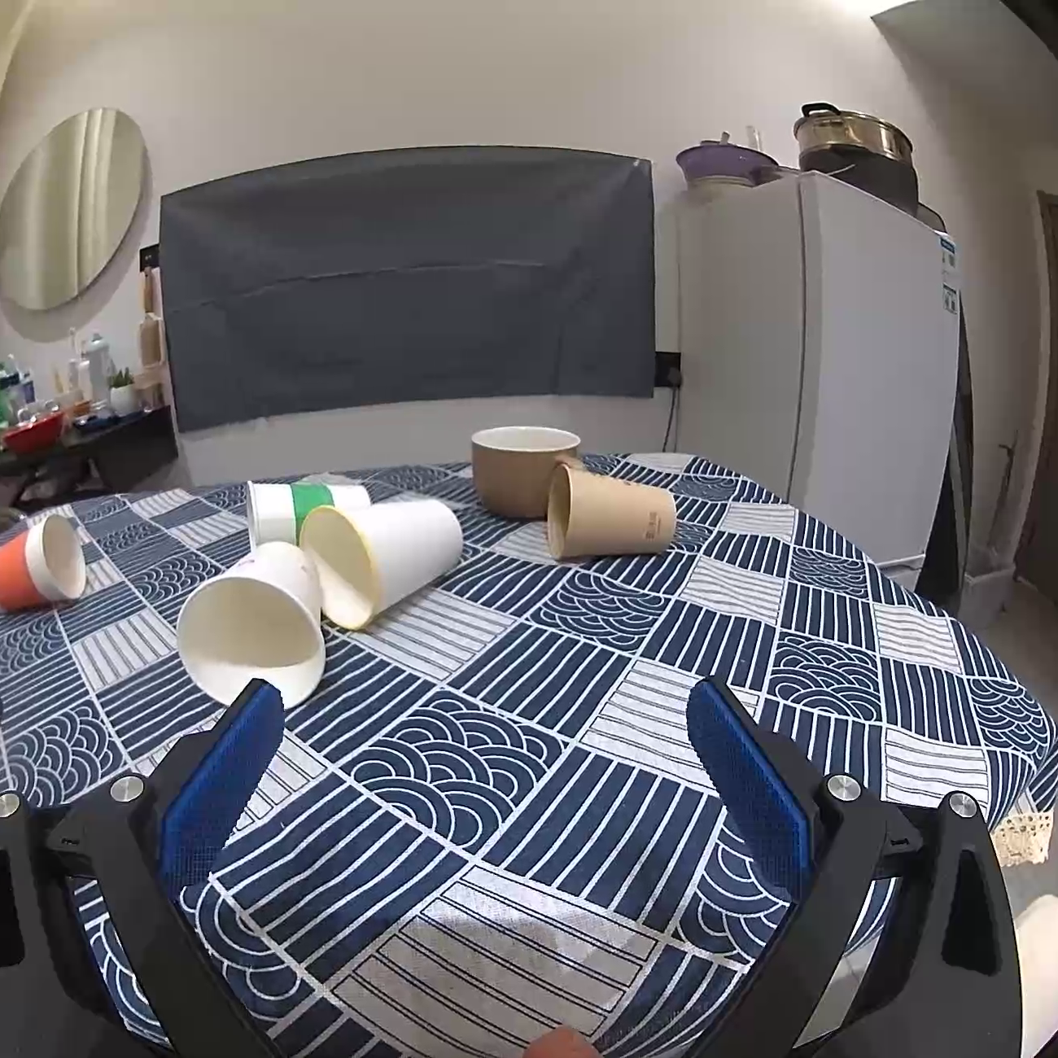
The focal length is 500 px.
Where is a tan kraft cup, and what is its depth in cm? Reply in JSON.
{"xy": [595, 516], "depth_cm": 34.6}
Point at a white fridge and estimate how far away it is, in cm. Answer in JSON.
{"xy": [816, 295], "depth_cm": 59.5}
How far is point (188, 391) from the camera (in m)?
1.032
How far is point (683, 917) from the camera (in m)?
0.122
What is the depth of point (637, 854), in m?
0.152
